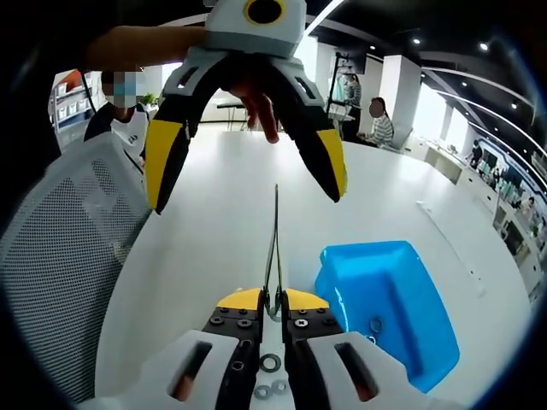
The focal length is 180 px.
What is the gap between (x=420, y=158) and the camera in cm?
220.8

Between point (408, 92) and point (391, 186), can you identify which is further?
point (408, 92)

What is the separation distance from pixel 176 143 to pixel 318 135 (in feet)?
0.283

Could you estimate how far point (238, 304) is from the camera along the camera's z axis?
0.084 metres

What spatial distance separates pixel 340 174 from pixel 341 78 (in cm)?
193.6

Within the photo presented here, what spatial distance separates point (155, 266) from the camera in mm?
173

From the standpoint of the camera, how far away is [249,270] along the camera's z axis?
0.627ft

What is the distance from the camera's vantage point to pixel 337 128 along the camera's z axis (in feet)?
6.637

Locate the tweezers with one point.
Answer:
(275, 238)

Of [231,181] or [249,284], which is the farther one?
[231,181]

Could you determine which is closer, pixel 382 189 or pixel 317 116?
pixel 317 116

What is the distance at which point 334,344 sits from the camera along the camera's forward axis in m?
0.050

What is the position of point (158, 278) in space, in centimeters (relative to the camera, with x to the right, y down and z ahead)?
(-13.1, 7.8, 16.2)

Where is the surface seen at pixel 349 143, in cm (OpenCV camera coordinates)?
(31.9, -27.7, 68.5)

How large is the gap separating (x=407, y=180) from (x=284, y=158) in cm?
40.3

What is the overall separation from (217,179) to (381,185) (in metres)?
0.387

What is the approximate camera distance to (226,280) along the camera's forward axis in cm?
17.7

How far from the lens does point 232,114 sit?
3.420m
